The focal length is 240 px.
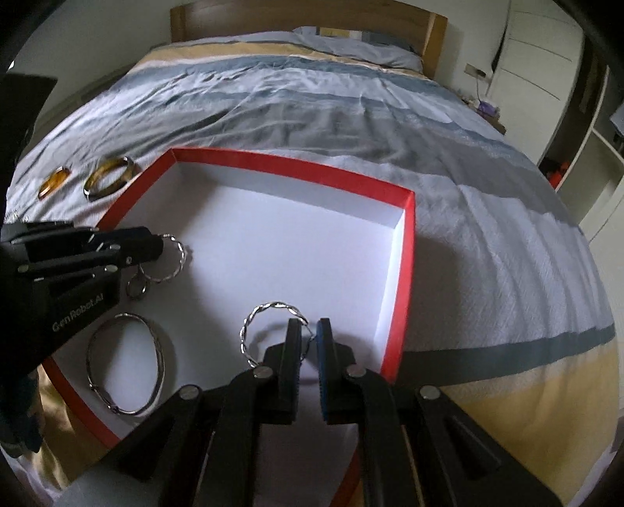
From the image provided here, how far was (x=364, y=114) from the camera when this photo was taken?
0.311 m

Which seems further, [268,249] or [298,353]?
[268,249]

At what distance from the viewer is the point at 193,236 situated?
159 millimetres

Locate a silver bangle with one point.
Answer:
(125, 363)

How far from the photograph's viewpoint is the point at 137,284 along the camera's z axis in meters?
0.136

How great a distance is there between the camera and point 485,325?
0.130 metres

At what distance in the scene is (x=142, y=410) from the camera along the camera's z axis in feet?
0.306

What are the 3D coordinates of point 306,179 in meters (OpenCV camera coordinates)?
(-0.001, -0.059, 0.163)

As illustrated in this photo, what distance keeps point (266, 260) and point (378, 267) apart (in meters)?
0.072

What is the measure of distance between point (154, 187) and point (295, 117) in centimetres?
20.9

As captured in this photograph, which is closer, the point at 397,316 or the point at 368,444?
the point at 368,444

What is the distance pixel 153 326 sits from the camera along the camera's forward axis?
0.123 metres

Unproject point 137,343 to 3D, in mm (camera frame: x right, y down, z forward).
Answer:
(-106, 50, 115)

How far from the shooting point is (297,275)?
0.481ft

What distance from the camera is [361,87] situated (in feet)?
1.449

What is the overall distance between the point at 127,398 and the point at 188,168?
7.35 inches

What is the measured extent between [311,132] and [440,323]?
0.794ft

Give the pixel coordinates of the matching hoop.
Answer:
(269,320)

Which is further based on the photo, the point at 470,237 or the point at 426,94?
the point at 426,94
